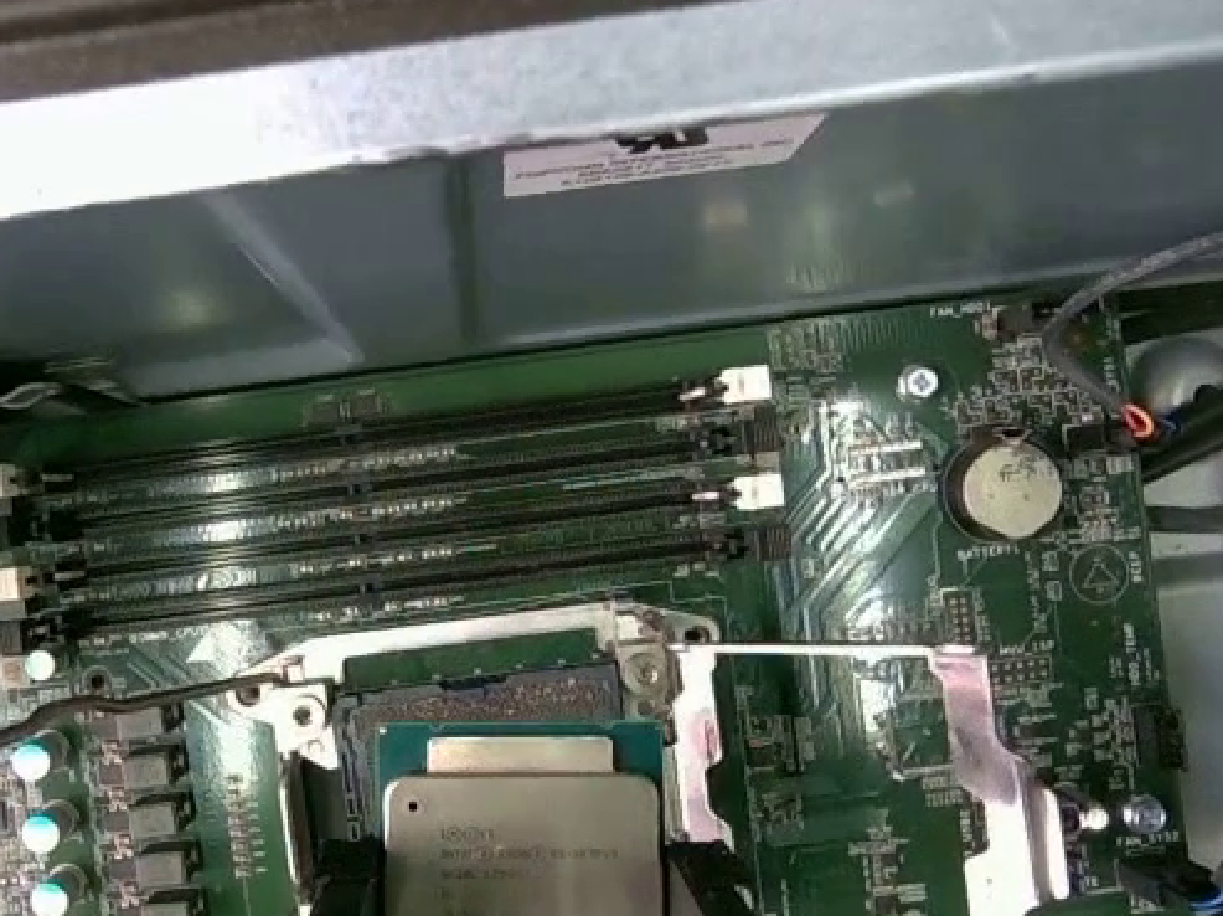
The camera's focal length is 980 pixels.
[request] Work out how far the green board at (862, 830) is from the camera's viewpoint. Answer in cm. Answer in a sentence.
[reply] It's roughly 20.3 centimeters from the lens.
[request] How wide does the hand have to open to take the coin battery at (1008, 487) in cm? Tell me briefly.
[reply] Close to 2.3 centimeters.
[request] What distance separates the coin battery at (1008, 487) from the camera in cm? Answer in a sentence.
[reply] The depth is 19.7 centimeters.
